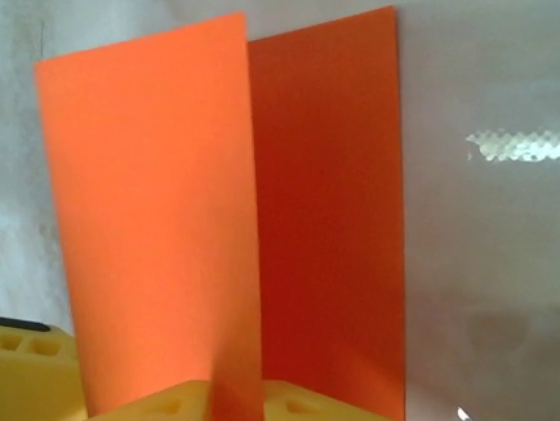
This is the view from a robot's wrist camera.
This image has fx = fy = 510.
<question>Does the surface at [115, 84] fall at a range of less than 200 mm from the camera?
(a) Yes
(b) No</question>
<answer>(a)</answer>
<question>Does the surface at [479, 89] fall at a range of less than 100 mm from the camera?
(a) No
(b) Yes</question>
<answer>(b)</answer>
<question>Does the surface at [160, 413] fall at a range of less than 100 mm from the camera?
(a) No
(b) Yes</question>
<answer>(b)</answer>
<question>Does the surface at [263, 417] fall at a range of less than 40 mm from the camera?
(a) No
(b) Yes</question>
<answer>(a)</answer>
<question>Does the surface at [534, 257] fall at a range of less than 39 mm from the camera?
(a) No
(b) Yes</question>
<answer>(a)</answer>
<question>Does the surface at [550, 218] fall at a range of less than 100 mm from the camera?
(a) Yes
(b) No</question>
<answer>(a)</answer>
